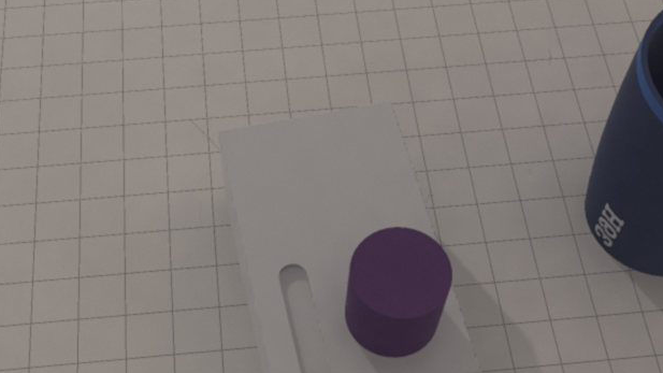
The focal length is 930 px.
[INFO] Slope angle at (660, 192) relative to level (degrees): 88 degrees
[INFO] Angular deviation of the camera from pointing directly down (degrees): 32 degrees
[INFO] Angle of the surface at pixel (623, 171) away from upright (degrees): 3 degrees
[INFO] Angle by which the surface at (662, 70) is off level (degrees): 87 degrees
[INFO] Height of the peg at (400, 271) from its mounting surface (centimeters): 3.5 cm
